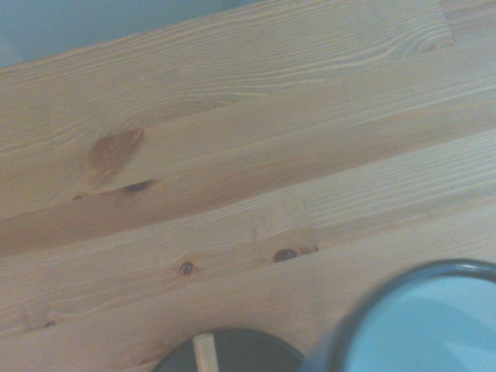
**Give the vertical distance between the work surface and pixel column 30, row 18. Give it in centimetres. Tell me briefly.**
Relative to the work surface, the height of pixel column 30, row 18 is 1.5 cm.

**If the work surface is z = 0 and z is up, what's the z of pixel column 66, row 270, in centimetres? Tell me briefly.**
Measured up from the work surface, pixel column 66, row 270 is at 0.0 cm.

